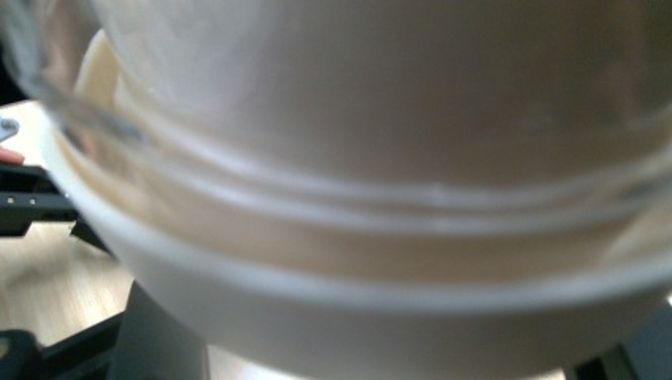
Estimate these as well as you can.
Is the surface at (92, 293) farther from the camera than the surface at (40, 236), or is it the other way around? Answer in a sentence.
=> When the surface at (92, 293) and the surface at (40, 236) are compared by camera distance, the farther is the surface at (40, 236).
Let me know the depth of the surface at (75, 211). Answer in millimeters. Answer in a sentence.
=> The surface at (75, 211) lies at roughly 232 mm from the camera.
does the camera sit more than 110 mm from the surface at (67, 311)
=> Yes
